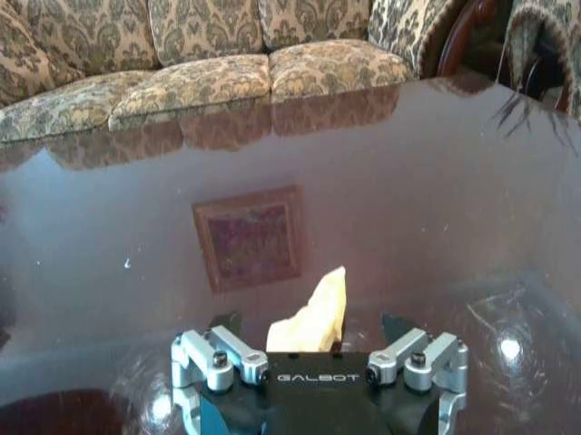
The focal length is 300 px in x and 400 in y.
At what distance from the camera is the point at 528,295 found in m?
0.243

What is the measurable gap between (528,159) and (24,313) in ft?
2.036

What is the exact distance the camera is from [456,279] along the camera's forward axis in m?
0.266

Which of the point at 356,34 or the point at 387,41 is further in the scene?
the point at 356,34

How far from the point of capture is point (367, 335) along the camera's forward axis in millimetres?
234

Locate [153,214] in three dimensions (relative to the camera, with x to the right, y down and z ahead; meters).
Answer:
(-0.193, -0.009, 0.406)

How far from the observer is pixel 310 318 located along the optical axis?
218 millimetres

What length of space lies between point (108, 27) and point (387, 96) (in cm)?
140.8

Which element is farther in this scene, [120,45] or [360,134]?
[120,45]

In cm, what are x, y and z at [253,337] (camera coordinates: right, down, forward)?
(-3.3, 7.2, 24.6)

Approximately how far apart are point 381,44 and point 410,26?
0.801 ft

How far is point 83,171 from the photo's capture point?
0.539 m

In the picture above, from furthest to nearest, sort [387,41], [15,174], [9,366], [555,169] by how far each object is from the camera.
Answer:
[387,41] > [15,174] > [555,169] > [9,366]

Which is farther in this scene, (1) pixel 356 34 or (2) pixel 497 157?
(1) pixel 356 34

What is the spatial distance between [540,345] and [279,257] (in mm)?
223

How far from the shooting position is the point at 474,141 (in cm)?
45.3

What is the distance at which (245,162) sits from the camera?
19.14 inches

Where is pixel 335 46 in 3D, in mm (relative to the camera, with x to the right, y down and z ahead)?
(184, -585, 1302)

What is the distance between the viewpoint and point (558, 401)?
0.184m

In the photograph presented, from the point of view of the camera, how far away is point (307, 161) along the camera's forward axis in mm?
465

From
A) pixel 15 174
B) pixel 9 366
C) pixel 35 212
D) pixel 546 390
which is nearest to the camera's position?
pixel 546 390

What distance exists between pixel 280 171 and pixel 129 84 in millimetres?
1125

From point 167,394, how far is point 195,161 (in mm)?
352
